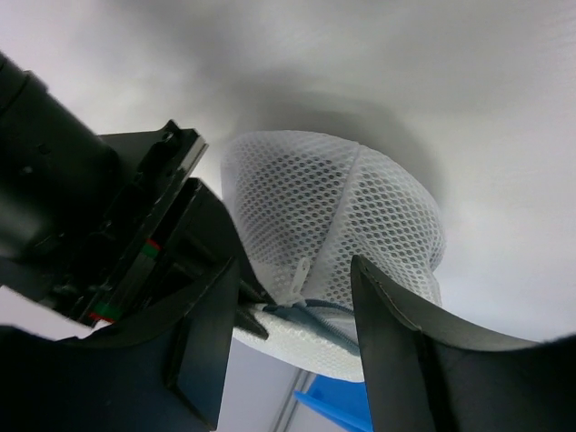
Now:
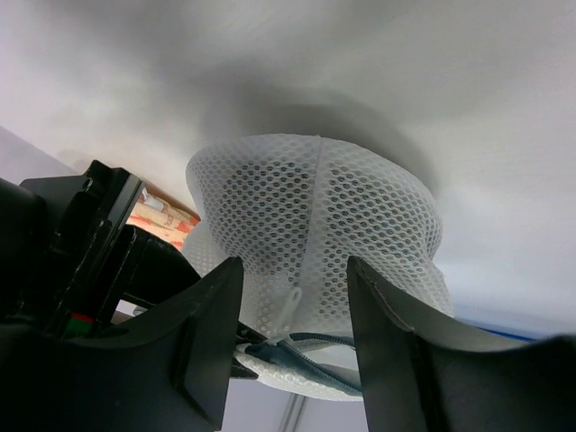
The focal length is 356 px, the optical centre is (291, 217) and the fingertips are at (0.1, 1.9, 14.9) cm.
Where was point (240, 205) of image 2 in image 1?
[274, 189]
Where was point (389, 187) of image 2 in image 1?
[409, 199]
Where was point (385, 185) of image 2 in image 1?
[407, 196]
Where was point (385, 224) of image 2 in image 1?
[400, 231]
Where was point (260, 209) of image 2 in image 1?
[292, 196]
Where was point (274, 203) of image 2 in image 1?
[306, 192]
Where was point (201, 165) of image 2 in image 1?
[243, 147]
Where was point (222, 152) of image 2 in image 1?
[267, 139]
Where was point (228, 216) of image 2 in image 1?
[260, 196]
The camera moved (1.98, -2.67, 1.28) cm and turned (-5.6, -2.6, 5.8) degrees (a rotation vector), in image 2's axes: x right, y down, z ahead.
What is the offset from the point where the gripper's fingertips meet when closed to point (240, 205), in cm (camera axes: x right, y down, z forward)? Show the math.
In image 1: (274, 189)
Lens distortion: small
Without the rotation = (274, 189) rotated by (5.6, 2.6, -5.8) degrees = (285, 155)
Shift in y = 155 - 205 = -50 px
Pixels from centre = 155 - 217 = -62 px
Depth = (focal length × move down - pixels from centre × move ahead) / shift = (356 × (-2.67) - (-62) × 1.28) / (-50) = (-950.52 - (-79.36)) / (-50) = -871.16 / (-50) = 17.4 cm
Right of the camera = (x - centre x) × depth / focal length = (240 - 291) × 17.4 / 356 = -2.5 cm
Down from the camera = (y - centre y) × depth / focal length = (205 - 217) × 17.4 / 356 = -0.6 cm
From the fingertips = (right, down, depth) - fingertips = (-2.5, -0.6, 17.4) - (0.1, 1.9, 14.9) = (-2.6, -2.5, 2.5) cm
Between the fingers? no
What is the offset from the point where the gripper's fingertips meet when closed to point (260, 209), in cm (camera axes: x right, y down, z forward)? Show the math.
In image 1: (292, 196)
Lens distortion: small
Without the rotation = (292, 196) rotated by (5.6, 2.6, -5.8) degrees = (304, 160)
Shift in y = 160 - 209 = -49 px
Pixels from centre = 160 - 217 = -57 px
Depth = (focal length × move down - pixels from centre × move ahead) / shift = (356 × (-2.67) - (-57) × 1.28) / (-49) = (-950.52 - (-72.96)) / (-49) = -877.56 / (-49) = 17.9 cm
Right of the camera = (x - centre x) × depth / focal length = (260 - 291) × 17.9 / 356 = -1.6 cm
Down from the camera = (y - centre y) × depth / focal length = (209 - 217) × 17.9 / 356 = -0.4 cm
From the fingertips = (right, down, depth) - fingertips = (-1.6, -0.4, 17.9) - (0.1, 1.9, 14.9) = (-1.7, -2.3, 3.0) cm
Between the fingers? no
